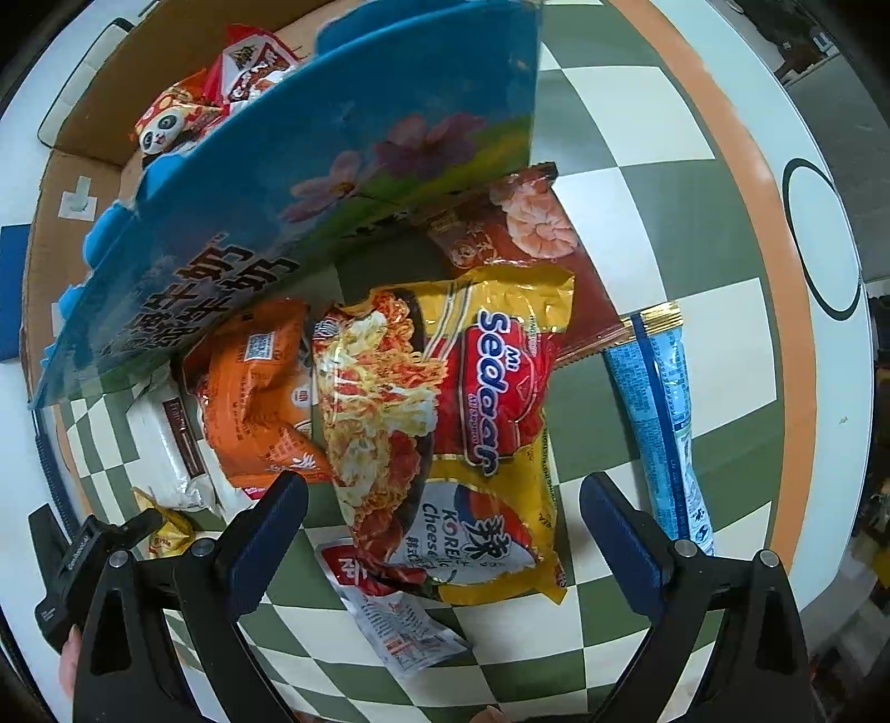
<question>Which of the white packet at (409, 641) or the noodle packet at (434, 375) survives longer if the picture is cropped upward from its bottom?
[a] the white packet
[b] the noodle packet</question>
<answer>[b]</answer>
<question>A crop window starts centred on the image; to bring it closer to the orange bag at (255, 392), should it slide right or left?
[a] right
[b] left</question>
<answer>[b]</answer>
